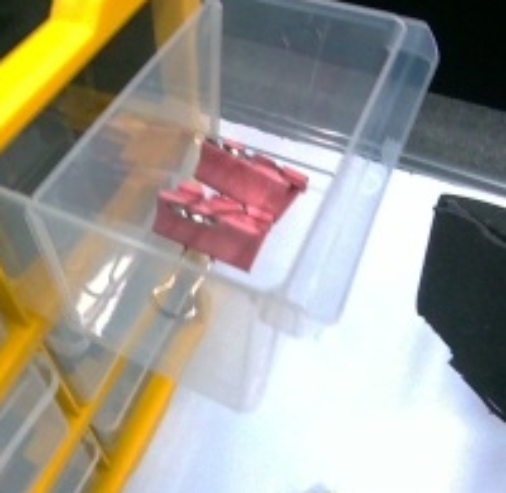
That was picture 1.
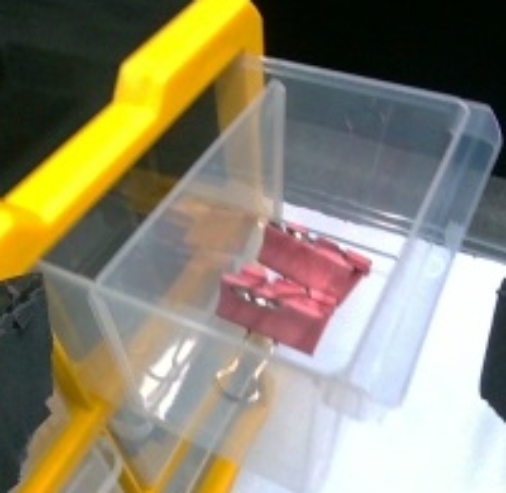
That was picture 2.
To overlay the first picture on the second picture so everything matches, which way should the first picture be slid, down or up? down
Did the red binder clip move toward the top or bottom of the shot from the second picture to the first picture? top
